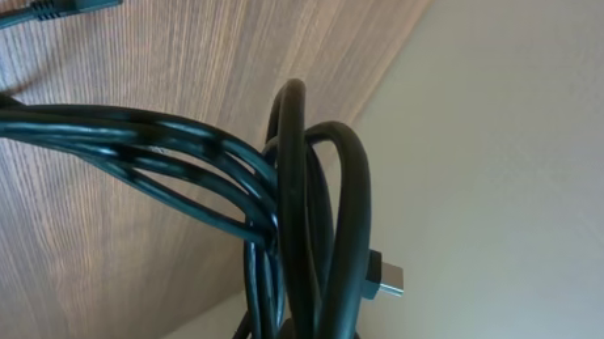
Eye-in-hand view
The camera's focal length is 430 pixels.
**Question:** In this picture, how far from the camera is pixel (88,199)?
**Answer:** roughly 34.9 cm

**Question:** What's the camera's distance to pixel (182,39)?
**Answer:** roughly 27.8 cm

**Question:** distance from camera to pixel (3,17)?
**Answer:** roughly 20.1 cm

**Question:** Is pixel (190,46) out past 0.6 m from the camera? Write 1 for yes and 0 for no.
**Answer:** 0

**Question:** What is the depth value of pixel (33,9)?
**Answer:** roughly 20.6 cm

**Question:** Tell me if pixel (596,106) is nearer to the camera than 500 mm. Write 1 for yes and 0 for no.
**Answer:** 1

